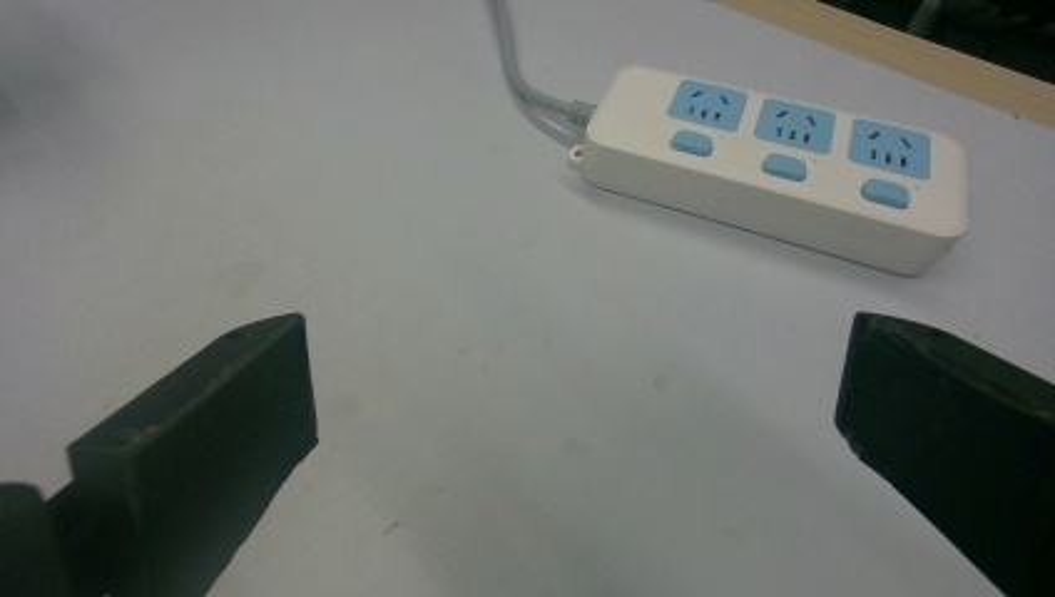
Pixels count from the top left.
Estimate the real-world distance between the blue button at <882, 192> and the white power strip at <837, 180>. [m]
approx 0.018 meters

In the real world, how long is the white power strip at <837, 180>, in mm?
165 millimeters or so.

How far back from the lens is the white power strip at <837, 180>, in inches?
9.3 inches, roughly.

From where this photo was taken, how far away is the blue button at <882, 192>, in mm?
It's roughly 227 millimeters from the lens.

